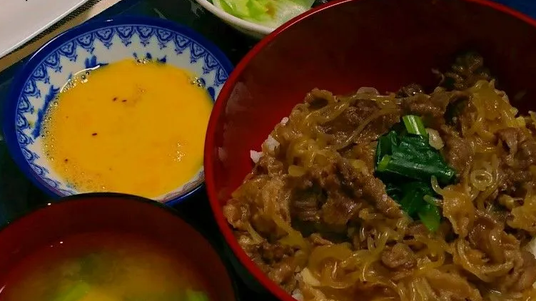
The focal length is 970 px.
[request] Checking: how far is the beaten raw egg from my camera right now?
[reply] 419 mm.
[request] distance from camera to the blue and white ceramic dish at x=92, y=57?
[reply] 429 mm.
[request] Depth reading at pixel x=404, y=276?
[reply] 347 mm.
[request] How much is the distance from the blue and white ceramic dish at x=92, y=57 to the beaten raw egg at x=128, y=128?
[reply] 38 mm.
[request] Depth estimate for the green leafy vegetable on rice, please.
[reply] 365 mm.
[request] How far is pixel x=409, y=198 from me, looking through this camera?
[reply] 365 mm.
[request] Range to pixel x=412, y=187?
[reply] 366 mm.
